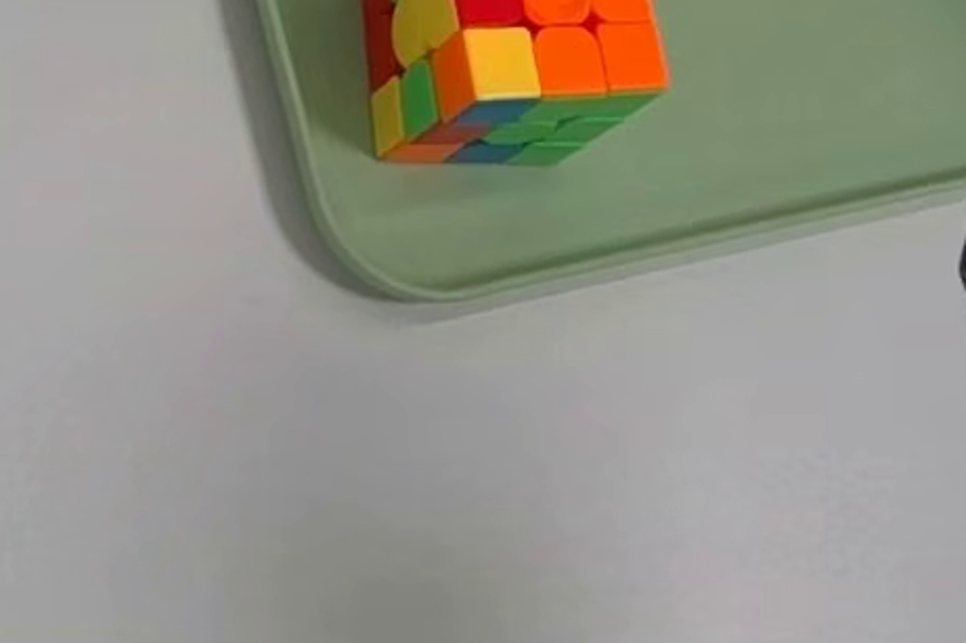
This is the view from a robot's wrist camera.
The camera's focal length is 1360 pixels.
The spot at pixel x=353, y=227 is 0.0 centimeters above the table.
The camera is 32.6 centimeters above the table.
